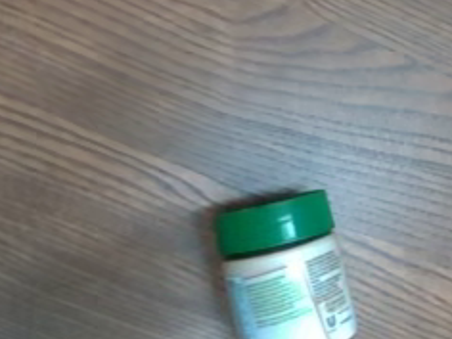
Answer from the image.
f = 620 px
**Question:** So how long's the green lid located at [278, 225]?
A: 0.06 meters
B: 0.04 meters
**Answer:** A

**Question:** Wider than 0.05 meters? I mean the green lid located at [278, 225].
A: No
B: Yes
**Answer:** A

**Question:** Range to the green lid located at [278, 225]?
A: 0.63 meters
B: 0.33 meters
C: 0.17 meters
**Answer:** B

